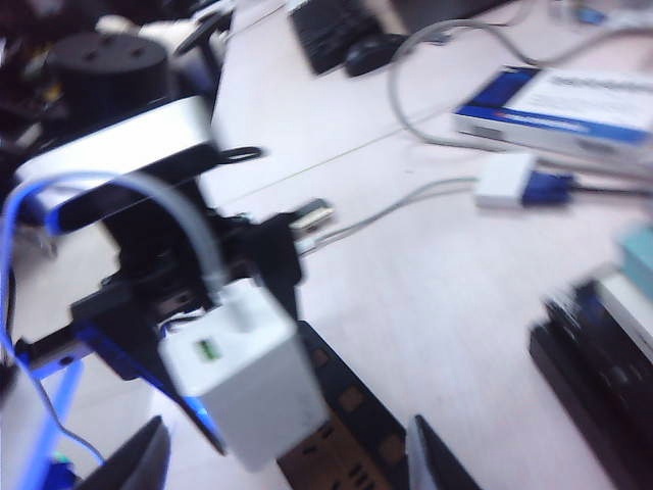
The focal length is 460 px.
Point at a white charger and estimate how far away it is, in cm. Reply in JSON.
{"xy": [239, 359], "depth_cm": 16.7}
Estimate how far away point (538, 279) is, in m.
0.35
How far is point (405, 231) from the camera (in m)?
0.45
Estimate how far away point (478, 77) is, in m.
0.59
